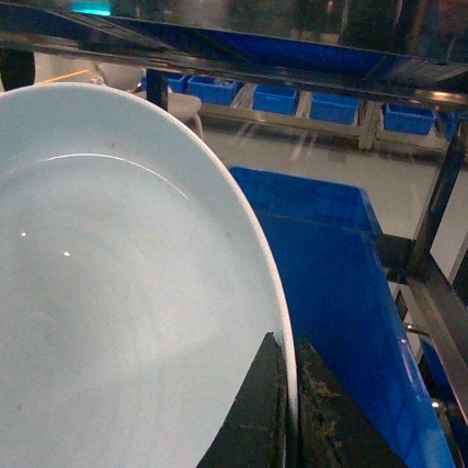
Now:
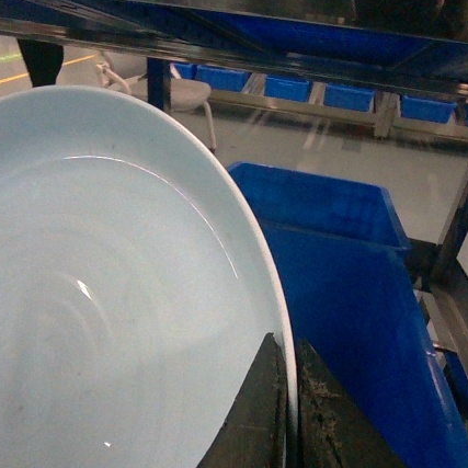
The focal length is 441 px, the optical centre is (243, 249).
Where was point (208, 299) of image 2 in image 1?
moved
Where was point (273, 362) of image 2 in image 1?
on the gripper
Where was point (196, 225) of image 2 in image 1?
moved
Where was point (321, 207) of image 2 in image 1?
[306, 207]
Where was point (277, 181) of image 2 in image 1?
[266, 183]
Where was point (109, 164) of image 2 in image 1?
moved
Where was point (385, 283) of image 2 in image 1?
[358, 259]
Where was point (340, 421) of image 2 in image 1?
on the gripper
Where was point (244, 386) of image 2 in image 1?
on the gripper
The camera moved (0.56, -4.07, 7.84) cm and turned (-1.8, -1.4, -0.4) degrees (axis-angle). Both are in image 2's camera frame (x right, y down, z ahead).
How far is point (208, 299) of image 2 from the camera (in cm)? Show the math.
Same point in image 1: it moved, so can't triangulate
Estimated depth ≈ 11.7 cm
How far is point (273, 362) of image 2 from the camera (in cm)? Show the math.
Same point in image 1: it moves with the camera, so can't triangulate
Estimated depth ≈ 8.6 cm
